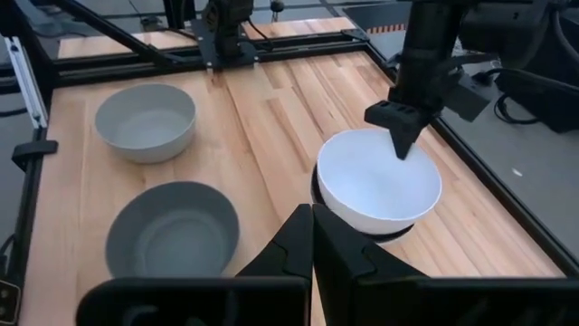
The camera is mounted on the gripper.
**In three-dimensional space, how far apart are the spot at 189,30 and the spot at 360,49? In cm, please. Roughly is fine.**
Close to 46 cm.

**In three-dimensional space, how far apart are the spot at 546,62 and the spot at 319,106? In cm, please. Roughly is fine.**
Close to 223 cm.

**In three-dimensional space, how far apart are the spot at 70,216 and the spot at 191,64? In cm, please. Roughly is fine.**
Close to 40 cm.

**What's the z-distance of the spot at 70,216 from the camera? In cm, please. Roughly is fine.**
Roughly 42 cm from the viewpoint.

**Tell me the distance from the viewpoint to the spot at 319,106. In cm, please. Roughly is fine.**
64 cm from the camera.

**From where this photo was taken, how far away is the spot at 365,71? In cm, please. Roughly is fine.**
It's about 75 cm away.

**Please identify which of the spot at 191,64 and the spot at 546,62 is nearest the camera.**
Should be the spot at 191,64.

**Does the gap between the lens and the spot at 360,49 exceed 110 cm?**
no

